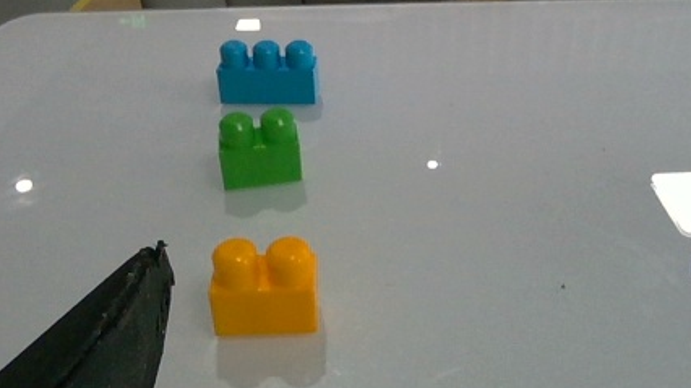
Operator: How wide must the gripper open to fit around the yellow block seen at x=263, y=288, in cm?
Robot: 6.3 centimeters
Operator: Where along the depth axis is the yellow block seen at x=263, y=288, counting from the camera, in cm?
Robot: 37.8 centimeters
